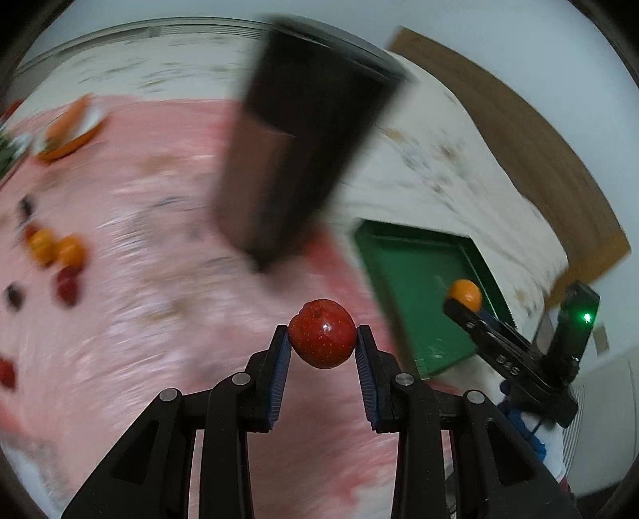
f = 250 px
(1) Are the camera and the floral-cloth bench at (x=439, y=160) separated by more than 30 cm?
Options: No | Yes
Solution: Yes
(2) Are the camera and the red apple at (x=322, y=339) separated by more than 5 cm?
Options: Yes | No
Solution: Yes
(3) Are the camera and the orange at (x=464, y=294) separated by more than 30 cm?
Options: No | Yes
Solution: No
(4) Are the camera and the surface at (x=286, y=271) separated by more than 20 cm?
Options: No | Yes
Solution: Yes
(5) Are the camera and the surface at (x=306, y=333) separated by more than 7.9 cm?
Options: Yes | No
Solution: Yes
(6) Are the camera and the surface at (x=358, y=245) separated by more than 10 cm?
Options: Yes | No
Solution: Yes
